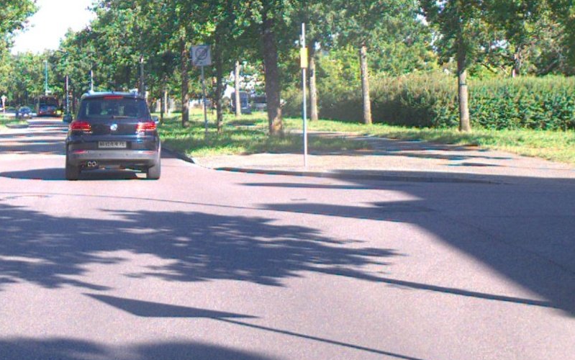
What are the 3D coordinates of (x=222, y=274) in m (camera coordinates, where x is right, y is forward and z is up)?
(-0.54, 9.77, -0.75)

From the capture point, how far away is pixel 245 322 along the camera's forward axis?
7.84 metres

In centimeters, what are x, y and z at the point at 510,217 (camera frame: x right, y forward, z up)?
(263, 1420, -40)

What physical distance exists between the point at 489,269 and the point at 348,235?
246 centimetres

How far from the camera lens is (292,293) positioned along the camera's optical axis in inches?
352

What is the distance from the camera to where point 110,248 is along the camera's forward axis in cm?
1136

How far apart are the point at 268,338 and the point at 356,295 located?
1.58 meters

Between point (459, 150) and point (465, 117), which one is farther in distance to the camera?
point (465, 117)

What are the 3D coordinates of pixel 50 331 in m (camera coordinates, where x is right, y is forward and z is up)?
(-1.51, 7.41, -0.92)

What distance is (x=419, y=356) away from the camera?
6918 millimetres

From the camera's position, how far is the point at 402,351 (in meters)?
6.97

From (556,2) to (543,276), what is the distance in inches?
883

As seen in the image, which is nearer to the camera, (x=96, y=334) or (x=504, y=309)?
(x=96, y=334)

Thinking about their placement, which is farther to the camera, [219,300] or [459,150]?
[459,150]

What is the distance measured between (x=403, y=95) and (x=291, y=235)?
44676mm

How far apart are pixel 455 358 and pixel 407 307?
1599 mm

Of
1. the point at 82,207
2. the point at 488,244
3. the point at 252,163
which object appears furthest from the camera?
the point at 252,163

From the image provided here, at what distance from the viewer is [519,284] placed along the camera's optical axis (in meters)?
9.54

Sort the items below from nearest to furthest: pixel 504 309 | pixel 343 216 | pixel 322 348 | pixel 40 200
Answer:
pixel 322 348
pixel 504 309
pixel 343 216
pixel 40 200

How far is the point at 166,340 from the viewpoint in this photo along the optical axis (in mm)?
7225

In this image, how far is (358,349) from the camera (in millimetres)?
7147

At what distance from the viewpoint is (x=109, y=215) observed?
14.4 m

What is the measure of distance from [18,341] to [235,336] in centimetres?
135
